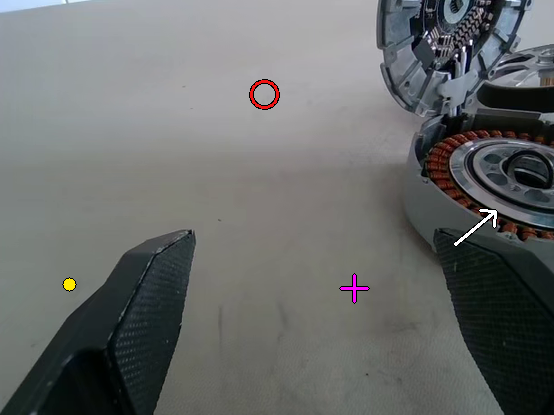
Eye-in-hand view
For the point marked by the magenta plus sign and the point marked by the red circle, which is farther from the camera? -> point marked by the red circle
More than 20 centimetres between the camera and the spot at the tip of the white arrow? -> nope
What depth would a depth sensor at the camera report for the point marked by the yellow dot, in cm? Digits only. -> 10.7
